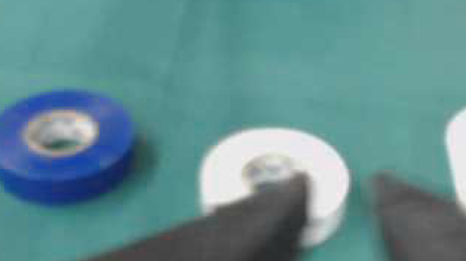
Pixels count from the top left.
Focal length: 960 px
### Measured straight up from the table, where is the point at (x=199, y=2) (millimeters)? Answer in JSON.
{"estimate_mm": 0}

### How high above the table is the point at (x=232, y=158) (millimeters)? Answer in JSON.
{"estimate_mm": 23}

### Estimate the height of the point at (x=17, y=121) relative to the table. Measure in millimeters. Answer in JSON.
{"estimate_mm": 18}

